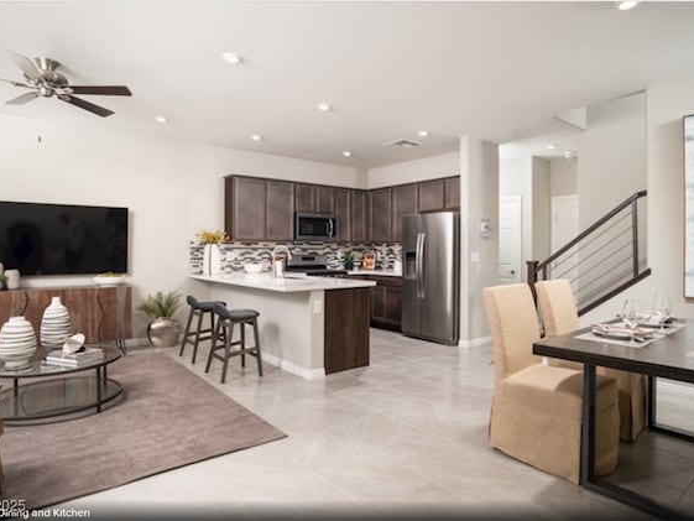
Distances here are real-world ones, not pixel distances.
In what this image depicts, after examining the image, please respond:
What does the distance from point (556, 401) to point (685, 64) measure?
2.96 metres

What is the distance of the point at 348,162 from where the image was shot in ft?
23.9

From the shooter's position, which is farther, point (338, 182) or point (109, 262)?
point (338, 182)

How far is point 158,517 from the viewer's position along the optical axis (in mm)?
1965

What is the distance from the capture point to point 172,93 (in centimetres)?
402

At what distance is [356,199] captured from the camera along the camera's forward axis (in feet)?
24.2

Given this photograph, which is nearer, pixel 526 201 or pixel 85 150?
pixel 85 150

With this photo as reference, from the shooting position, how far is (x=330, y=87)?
3.83 metres

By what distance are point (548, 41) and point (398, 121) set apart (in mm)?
2110

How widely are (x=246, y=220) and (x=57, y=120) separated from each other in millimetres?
2460

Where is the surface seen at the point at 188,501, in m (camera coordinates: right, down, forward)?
(-0.77, 1.18, 2.09)

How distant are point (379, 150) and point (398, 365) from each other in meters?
3.27

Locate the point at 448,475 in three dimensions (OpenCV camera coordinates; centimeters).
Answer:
(55, 117, 232)

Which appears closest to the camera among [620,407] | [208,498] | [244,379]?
[208,498]

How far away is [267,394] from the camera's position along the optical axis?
3.67 m

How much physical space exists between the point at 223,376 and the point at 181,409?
2.20 ft

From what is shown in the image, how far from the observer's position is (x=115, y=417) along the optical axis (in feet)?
10.3

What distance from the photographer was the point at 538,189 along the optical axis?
728 cm

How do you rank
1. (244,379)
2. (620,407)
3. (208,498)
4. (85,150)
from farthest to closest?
(85,150), (244,379), (620,407), (208,498)

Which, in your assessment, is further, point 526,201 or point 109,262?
point 526,201

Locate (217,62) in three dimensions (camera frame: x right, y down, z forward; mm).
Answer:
(-1010, -1541, 3334)

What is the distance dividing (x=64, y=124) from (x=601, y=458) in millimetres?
6113

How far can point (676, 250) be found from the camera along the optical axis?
3598 mm
